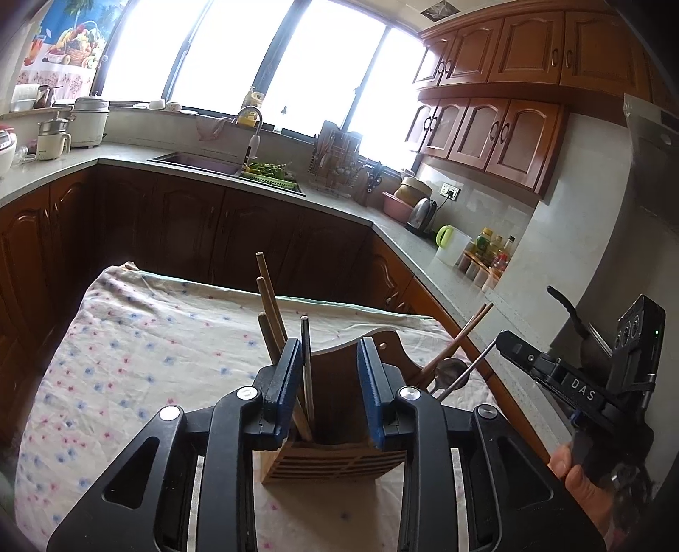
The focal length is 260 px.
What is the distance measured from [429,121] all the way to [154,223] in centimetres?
166.2

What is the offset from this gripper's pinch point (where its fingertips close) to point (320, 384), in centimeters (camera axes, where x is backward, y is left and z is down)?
(-7.7, 0.5, 5.3)

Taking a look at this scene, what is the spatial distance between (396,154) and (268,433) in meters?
2.09

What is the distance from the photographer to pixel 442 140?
123.0 centimetres

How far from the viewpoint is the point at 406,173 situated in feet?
5.73

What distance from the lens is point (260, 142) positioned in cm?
140.2

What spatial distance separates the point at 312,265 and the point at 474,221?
94.4 cm

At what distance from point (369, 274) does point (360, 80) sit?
1.43 metres

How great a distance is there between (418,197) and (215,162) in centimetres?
123.7

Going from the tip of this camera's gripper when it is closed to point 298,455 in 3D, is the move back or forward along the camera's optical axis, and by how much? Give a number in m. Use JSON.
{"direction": "forward", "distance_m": 0.036}

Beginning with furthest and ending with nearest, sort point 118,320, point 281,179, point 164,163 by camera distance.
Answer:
point 281,179, point 164,163, point 118,320

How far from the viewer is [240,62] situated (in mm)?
1261

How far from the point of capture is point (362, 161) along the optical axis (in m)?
1.46

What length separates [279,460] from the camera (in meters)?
0.17

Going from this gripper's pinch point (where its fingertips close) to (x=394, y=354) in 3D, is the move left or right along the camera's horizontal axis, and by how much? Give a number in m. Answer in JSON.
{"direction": "right", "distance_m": 0.060}

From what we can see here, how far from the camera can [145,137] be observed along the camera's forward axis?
1209 mm

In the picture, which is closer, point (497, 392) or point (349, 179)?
point (497, 392)

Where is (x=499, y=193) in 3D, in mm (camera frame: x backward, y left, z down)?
(-1144, -937, -461)

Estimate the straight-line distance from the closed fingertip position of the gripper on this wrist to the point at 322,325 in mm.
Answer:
357

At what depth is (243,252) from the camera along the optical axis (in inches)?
47.95

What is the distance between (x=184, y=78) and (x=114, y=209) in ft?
3.62

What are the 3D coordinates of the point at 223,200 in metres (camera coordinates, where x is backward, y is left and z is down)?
(-1.060, 0.458, -0.345)

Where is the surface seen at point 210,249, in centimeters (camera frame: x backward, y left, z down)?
(-117.4, 55.9, -13.9)

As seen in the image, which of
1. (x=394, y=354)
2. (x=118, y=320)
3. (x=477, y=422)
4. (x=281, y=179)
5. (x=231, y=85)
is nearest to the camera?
(x=477, y=422)

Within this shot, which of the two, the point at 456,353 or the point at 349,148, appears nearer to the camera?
the point at 456,353

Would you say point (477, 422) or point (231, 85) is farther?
point (231, 85)

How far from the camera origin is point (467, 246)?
1.08 metres
